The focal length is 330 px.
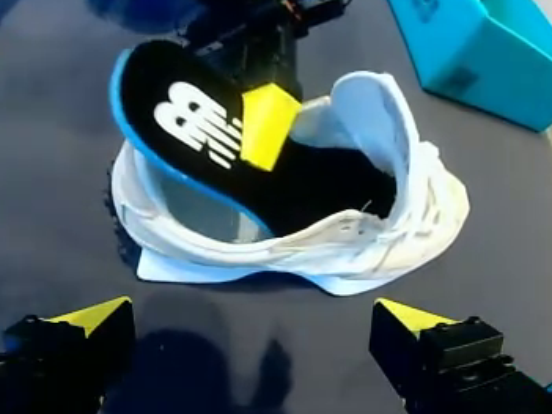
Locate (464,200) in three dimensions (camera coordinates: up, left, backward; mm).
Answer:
(3, -166, -257)

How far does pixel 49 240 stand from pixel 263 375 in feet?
0.65

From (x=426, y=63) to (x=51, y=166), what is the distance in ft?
1.46

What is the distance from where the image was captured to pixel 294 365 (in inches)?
9.23

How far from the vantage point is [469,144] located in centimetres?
37.4

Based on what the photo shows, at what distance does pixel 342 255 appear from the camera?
0.20m

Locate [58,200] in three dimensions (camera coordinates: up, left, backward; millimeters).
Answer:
(2, 178, -230)

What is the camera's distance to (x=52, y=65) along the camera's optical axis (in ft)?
0.89

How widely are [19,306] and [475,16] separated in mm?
519

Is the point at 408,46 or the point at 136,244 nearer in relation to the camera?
the point at 136,244

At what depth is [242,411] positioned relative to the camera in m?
0.21

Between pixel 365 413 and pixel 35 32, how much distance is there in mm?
528

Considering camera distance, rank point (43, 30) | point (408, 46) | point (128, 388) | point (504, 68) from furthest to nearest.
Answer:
point (408, 46) > point (504, 68) > point (43, 30) > point (128, 388)

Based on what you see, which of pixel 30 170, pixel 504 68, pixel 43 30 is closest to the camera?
pixel 30 170

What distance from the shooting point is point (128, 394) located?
0.20 m

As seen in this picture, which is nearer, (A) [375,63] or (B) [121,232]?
(B) [121,232]

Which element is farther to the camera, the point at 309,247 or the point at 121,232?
the point at 121,232

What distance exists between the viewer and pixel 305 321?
0.25 meters

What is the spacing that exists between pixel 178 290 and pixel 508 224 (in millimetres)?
386

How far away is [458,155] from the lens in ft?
1.18

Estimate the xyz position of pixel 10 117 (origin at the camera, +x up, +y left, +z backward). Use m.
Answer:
(0.084, 0.260, -0.239)

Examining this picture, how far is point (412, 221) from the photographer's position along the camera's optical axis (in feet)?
0.67

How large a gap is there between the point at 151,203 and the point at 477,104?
453 mm
